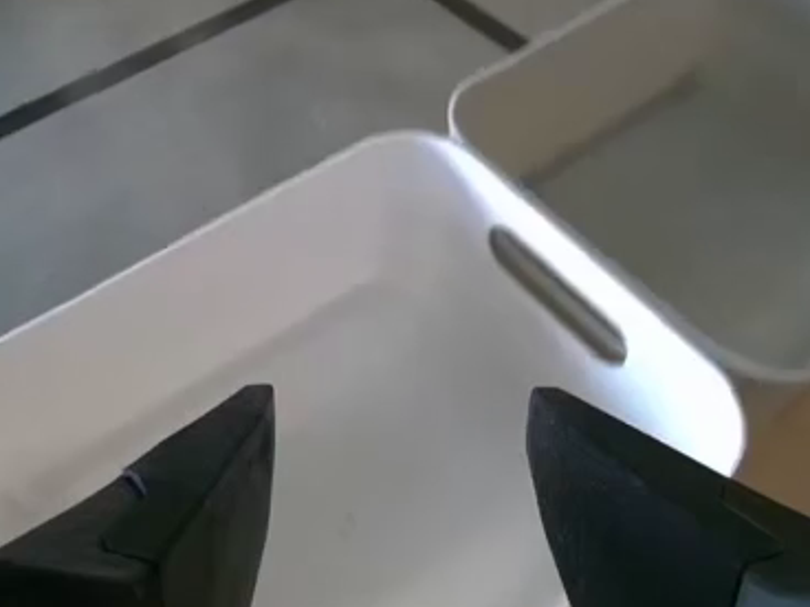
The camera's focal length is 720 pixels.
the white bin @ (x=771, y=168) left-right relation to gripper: right
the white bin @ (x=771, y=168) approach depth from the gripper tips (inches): 9
